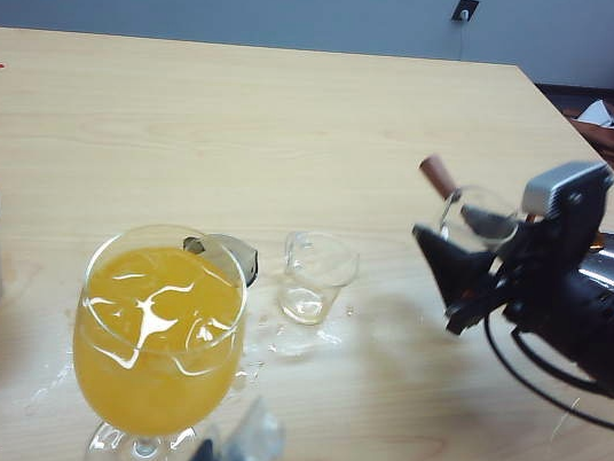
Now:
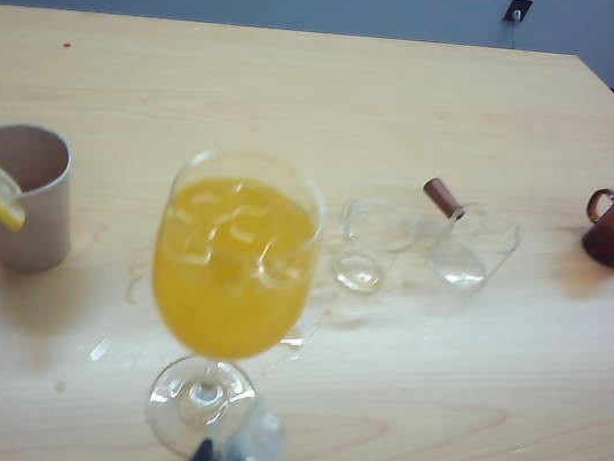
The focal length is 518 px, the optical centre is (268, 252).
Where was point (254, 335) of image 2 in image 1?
[182, 417]
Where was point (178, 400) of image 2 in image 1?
[117, 454]
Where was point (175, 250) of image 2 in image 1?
[95, 341]
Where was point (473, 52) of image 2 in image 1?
[417, 65]
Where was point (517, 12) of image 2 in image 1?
[464, 12]
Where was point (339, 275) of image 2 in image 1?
[284, 307]
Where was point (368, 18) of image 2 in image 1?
[319, 16]
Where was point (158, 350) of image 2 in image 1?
hidden
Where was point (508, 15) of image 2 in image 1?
[455, 15]
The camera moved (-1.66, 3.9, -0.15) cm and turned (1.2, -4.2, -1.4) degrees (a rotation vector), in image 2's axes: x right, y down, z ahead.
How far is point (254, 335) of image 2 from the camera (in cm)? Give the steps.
In image 1: (182, 417)
Lens distortion: small
Corrected for the turn = (182, 417) rotated by (-1.2, 4.2, 1.4) degrees = (216, 426)
Shift in y = 426 - 335 = 91 px
Pixels from centre = 426 - 252 = 174 px
Depth = (focal length * move down - pixels from centre * move ahead) / shift = (518 * 3.9 - 174 * (-0.15)) / 91 = (2020.2 - (-26.1)) / 91 = 2046.3 / 91 = 22.5 cm
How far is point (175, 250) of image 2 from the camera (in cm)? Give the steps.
In image 1: (95, 341)
Lens distortion: small
Corrected for the turn = (95, 341) rotated by (-1.2, 4.2, 1.4) degrees = (134, 346)
Shift in y = 346 - 250 = 96 px
Pixels from centre = 346 - 252 = 94 px
Depth = (focal length * move down - pixels from centre * move ahead) / shift = (518 * 3.9 - 94 * (-0.15)) / 96 = (2020.2 - (-14.1)) / 96 = 2034.3 / 96 = 21.2 cm
